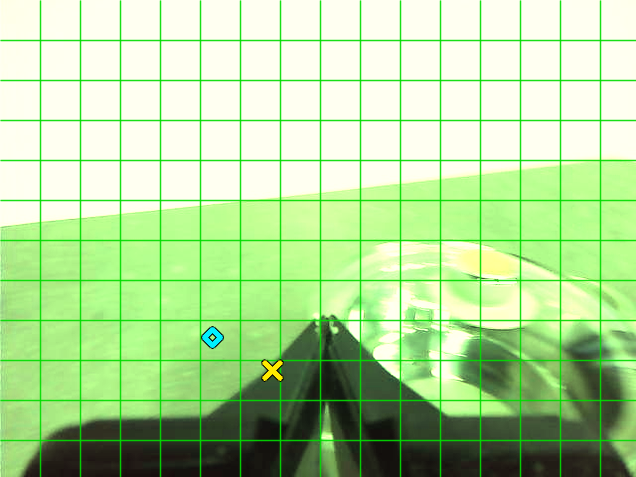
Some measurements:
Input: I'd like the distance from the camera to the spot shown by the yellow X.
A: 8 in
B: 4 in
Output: B: 4 in
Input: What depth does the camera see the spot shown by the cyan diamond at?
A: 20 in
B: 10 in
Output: A: 20 in
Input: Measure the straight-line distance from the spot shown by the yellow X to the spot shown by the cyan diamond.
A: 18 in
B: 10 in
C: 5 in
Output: A: 18 in
